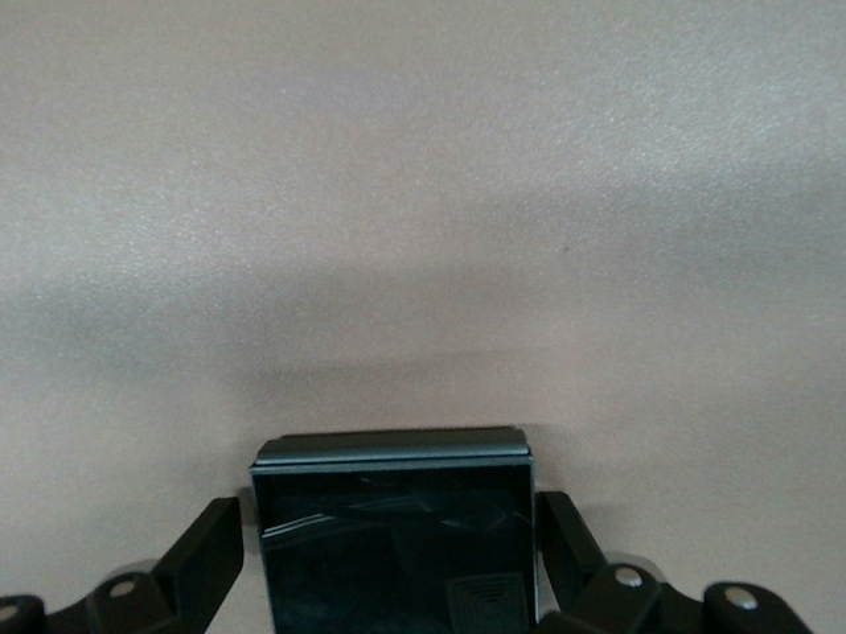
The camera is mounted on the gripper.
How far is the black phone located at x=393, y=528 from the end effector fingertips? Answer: 4 centimeters
